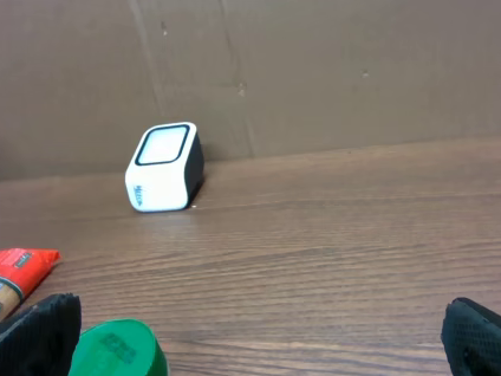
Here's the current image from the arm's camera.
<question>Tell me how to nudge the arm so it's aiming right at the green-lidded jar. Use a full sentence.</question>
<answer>Before approaching the green-lidded jar, the arm must first move 0.083 metres to the left and 0.114 metres down.</answer>
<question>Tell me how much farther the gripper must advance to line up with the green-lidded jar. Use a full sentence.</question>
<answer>The axial distance from the jaws to the green-lidded jar is 0.082 metres.</answer>
